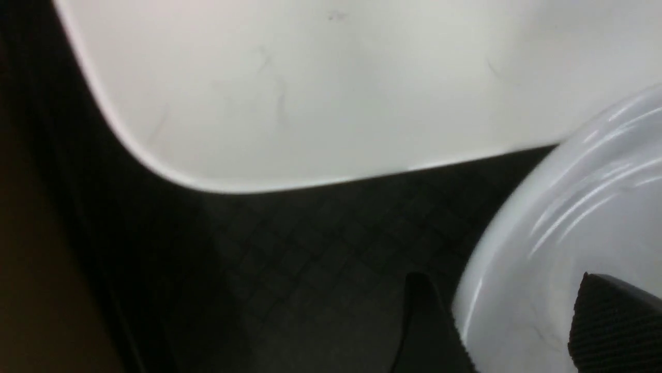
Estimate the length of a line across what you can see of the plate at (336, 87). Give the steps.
True size ≈ 14.3 cm
Edges: (94, 96), (623, 96)
Size in the image = 623 - 94 = 529 px
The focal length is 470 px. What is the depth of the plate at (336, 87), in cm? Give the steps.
Depth = focal length × true size / size in the image = 470 × 14.3 / 529 = 12.7 cm
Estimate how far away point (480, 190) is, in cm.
14.4
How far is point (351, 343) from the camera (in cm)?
17.5
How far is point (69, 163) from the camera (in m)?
0.149
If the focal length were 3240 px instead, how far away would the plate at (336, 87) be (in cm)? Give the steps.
Depth = focal length × true size / size in the image = 3240 × 14.3 / 529 = 87.6 cm
